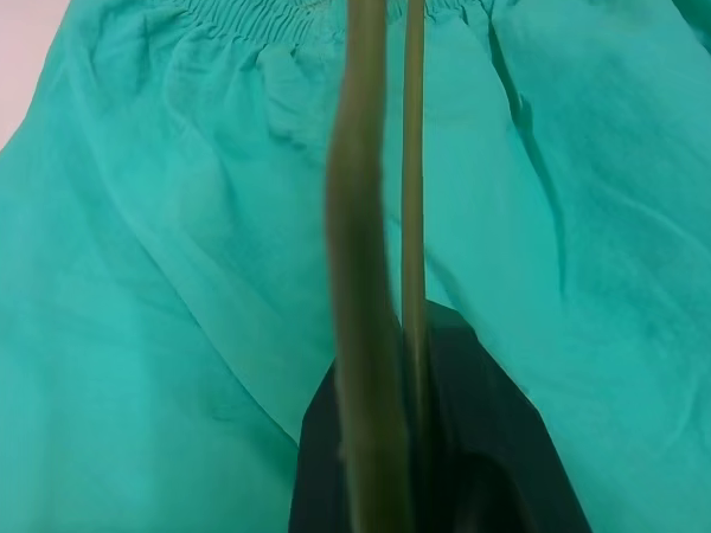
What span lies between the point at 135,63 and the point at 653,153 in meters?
0.20

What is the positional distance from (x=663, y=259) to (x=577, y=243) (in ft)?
0.08

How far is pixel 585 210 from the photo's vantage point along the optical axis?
5.92 inches

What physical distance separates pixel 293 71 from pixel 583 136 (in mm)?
116

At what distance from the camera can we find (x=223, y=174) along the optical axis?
180 mm

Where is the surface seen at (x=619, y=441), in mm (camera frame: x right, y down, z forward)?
(65, 43, 111)

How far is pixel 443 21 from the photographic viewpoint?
0.19 meters

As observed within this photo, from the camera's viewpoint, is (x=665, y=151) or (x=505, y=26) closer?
(x=665, y=151)

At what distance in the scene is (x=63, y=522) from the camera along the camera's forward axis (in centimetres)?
13.9

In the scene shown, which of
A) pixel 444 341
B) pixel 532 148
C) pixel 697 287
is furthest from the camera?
pixel 532 148

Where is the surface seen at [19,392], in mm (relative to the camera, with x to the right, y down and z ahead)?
(-110, 41, 153)

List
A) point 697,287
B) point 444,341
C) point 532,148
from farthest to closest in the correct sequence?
point 532,148
point 697,287
point 444,341

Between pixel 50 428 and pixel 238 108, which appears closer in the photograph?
pixel 50 428

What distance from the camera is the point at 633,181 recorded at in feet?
0.47

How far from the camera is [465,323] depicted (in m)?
0.08

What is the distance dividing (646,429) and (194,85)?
20.1 cm

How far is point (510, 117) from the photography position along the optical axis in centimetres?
16.5

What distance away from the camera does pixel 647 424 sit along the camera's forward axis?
11.6 centimetres

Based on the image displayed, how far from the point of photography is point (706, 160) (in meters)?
0.13

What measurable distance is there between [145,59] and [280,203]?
0.306 ft

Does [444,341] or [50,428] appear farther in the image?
[50,428]

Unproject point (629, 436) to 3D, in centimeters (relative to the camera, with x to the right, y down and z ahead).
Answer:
(6.8, 4.2, 11.3)

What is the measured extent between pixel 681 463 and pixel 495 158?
0.325 feet
